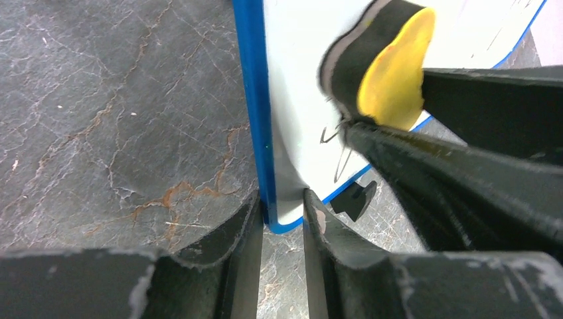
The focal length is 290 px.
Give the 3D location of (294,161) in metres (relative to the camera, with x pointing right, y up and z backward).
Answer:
(0.003, 0.000, -0.119)

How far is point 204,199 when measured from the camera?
158 mm

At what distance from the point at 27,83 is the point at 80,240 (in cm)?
7.2

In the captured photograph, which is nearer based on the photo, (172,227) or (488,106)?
(488,106)

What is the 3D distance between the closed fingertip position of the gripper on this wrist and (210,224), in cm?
4.5

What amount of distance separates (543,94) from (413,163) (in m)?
0.05

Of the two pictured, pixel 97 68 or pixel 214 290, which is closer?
pixel 214 290

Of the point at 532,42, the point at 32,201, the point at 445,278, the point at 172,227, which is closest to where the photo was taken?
the point at 445,278

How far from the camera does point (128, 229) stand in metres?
0.14

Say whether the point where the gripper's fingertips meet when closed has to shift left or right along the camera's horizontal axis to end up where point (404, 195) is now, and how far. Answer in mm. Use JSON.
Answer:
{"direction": "right", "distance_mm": 49}

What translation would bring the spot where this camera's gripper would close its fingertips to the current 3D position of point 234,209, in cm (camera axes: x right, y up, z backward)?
(-2.8, -1.0, -1.8)

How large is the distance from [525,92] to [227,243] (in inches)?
4.29

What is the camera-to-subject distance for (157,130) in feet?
0.48

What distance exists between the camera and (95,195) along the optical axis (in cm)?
13.3

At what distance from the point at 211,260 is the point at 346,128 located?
81 millimetres

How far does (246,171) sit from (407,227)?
154 millimetres

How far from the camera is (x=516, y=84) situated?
0.10 metres

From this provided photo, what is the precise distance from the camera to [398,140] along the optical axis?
0.10m

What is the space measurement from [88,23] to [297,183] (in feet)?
0.41

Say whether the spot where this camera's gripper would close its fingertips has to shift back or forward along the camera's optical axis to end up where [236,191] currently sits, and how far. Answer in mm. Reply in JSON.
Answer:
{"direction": "forward", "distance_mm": 19}

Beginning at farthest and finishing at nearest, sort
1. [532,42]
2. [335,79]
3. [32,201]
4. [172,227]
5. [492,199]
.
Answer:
[532,42] → [172,227] → [32,201] → [335,79] → [492,199]

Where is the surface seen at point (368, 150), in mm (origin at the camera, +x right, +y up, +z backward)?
(33, 4, -117)

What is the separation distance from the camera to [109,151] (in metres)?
0.14

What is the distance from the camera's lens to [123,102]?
140 millimetres

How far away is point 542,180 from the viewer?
0.230 feet

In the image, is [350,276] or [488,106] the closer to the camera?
[350,276]

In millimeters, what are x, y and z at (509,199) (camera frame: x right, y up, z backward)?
(55, -10, -70)
